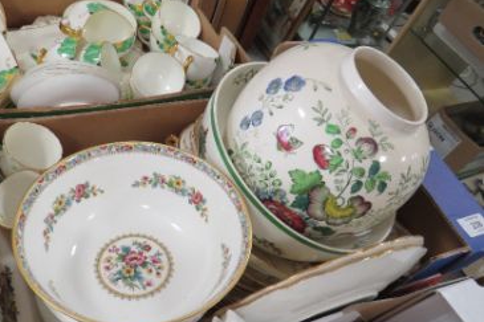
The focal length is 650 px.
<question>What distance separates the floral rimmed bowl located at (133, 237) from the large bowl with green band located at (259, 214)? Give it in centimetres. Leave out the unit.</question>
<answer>16.1</answer>
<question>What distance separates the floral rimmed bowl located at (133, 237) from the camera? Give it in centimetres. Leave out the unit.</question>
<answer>71.8</answer>
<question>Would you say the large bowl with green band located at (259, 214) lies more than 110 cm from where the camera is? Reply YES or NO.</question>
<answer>NO</answer>
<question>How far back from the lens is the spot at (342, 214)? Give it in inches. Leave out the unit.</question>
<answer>23.8</answer>
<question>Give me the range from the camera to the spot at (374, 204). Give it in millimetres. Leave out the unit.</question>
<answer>600</answer>
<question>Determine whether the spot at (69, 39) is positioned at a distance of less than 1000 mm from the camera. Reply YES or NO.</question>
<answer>YES</answer>
